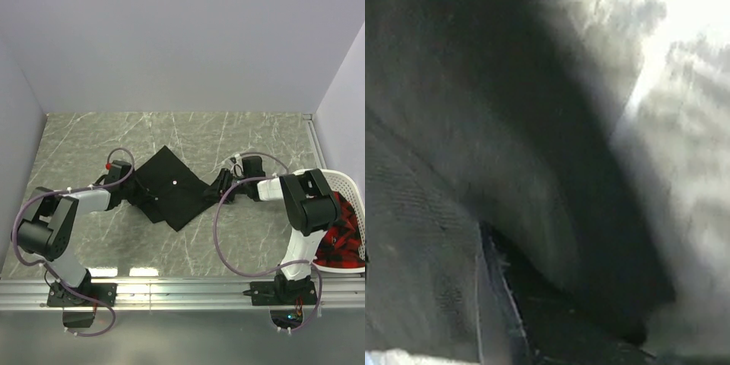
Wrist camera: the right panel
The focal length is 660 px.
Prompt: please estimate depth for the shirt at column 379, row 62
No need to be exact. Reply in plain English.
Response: Roughly 14cm.

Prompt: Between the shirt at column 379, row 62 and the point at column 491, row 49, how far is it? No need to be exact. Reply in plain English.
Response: 3cm

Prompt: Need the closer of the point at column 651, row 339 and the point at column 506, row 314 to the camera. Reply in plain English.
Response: The point at column 506, row 314 sits closer.

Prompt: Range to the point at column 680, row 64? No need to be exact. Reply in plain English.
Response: It's 10cm away.

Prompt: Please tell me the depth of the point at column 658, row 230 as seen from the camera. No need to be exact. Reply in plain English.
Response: Roughly 11cm.

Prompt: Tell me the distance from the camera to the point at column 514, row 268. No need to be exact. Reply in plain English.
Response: That's 11cm.

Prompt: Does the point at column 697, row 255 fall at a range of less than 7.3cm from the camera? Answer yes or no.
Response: no

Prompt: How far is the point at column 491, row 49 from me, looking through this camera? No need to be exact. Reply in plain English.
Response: Approximately 12cm.

